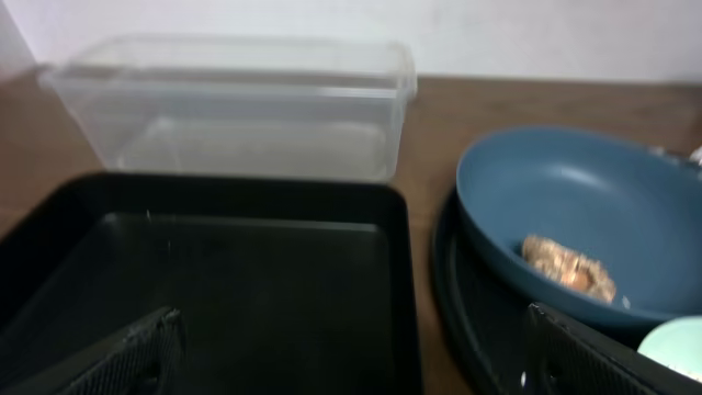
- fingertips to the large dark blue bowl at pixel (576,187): 31.4 cm
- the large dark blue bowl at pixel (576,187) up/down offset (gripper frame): Down 6.3 cm
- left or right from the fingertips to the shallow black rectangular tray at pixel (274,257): Left
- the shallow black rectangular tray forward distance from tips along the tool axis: 15.5 cm
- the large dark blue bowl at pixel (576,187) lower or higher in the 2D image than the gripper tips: Higher
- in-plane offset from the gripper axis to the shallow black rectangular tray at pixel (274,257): Left 6.1 cm and down 9.0 cm
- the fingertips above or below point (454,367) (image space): Above
